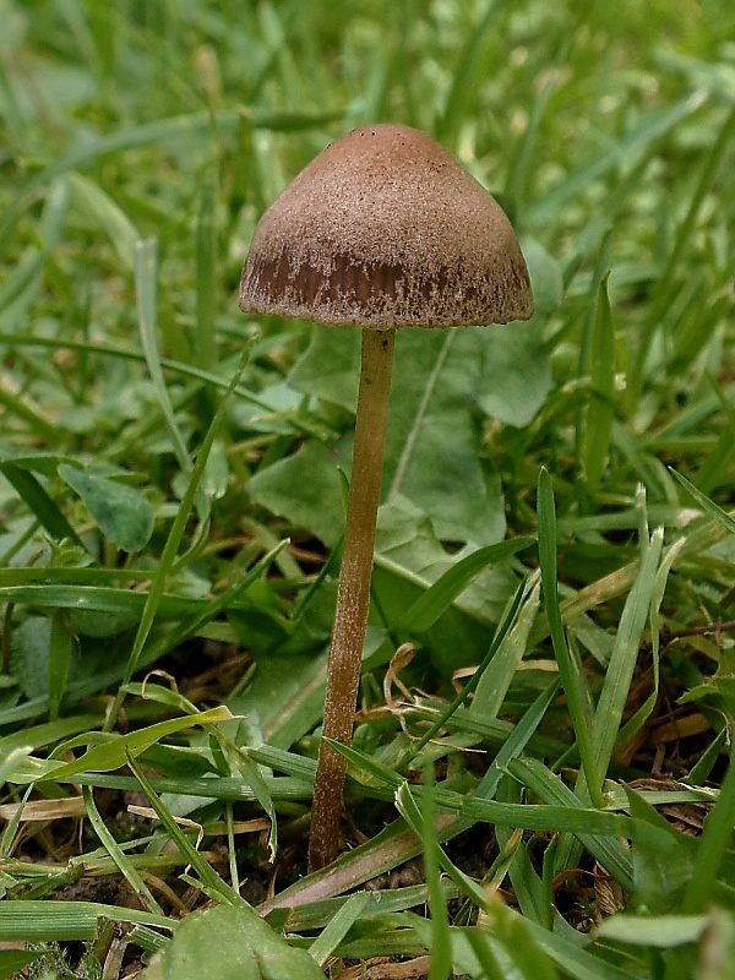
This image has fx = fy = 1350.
### How far from the camera would you say the mushroom is?
[A] 0.054 m
[B] 0.177 m
[C] 0.080 m
[D] 0.119 m
[D]

### In this photo, does the broad green leaf at pixel <429, 417> lie less than 0.4 m from the point the shot was taken from?
[A] No
[B] Yes
[B]

### Compared with the point at <414, 355>, is the slender stem at pixel <353, 594> closer to the camera?
[A] No
[B] Yes
[B]

### Need depth of the point at <330, 796> from the camera.
[A] 0.081 m
[B] 0.137 m
[B]

### The point at <494, 273> or the point at <477, 344>: which one is farther away from the camera?
[A] the point at <494, 273>
[B] the point at <477, 344>
[B]

